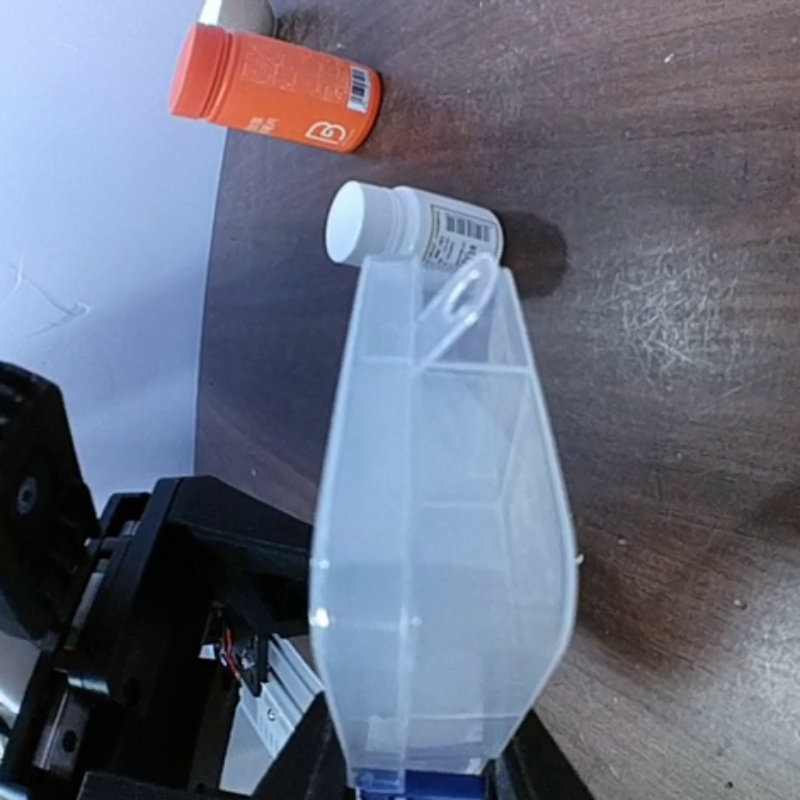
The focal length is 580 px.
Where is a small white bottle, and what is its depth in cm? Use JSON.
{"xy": [399, 222], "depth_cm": 18.3}
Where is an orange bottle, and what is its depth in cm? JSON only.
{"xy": [240, 80], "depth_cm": 24.4}
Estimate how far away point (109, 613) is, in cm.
13.1
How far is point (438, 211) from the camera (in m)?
0.19
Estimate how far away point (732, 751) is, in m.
0.12
